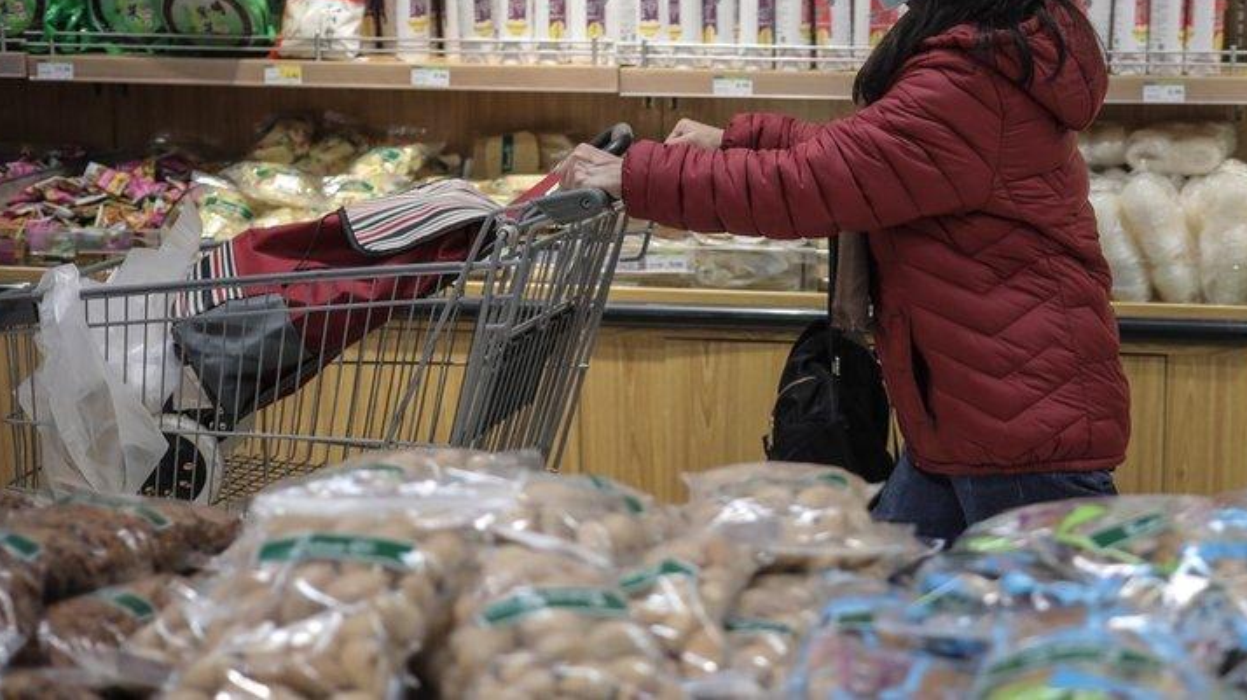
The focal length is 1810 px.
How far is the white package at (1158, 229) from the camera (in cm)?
393.2
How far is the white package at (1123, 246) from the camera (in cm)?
392.6
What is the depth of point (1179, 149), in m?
4.227
